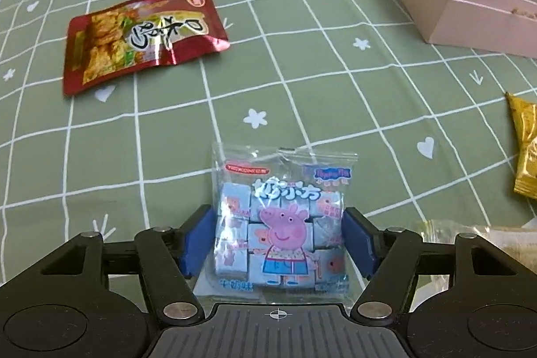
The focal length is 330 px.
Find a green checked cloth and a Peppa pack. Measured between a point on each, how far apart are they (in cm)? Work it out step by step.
Green checked cloth: pixel (328, 62), depth ≈ 23.1 cm
Peppa pack: pixel (279, 201), depth ≈ 14.2 cm
Gap across the image ≈ 8.9 cm
Depth gap = 23.1 − 14.2 = 8.9 cm
Straight-line distance = √(gap across the image² + depth gap²) = √(8.9² + 8.9²) = 12.6 cm
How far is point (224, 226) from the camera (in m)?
0.135
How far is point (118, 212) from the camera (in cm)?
15.6
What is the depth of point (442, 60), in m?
0.248
